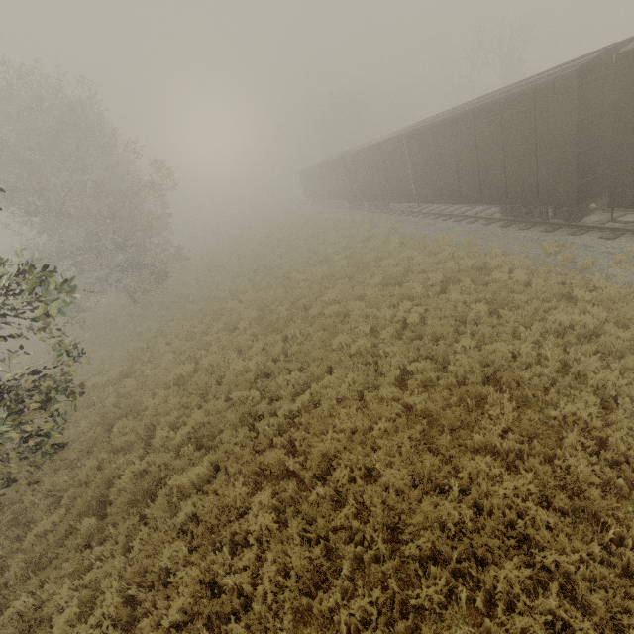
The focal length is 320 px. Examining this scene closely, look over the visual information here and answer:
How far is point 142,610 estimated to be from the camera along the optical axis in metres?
5.30

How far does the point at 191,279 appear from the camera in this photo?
1136 inches

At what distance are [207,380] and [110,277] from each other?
55.0ft

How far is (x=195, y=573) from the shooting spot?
5133 mm

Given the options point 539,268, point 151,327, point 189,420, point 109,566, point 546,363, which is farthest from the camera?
point 151,327

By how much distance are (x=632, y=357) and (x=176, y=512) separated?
988cm

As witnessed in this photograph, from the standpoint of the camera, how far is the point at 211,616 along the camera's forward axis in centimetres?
473

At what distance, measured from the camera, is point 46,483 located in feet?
28.2

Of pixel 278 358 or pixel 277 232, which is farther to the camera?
pixel 277 232

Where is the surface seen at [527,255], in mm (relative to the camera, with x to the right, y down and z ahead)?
(7383, -2171, 11117)

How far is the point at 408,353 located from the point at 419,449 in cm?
335

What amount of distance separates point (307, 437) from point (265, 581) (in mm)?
3063

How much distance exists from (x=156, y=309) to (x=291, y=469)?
19494mm

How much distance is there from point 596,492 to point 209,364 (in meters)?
11.0

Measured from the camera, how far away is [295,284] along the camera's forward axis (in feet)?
55.4

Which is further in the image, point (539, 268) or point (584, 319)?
point (539, 268)

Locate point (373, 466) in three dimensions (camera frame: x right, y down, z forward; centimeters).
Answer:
(106, 278, 590)

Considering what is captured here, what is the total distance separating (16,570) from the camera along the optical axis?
6.36 metres

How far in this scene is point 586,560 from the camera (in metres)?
3.98

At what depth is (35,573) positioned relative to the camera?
6805 millimetres

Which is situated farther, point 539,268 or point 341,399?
point 539,268

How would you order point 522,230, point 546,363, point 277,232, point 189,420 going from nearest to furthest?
1. point 546,363
2. point 189,420
3. point 522,230
4. point 277,232

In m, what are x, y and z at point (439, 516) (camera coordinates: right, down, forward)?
(1.83, 2.99, 4.75)
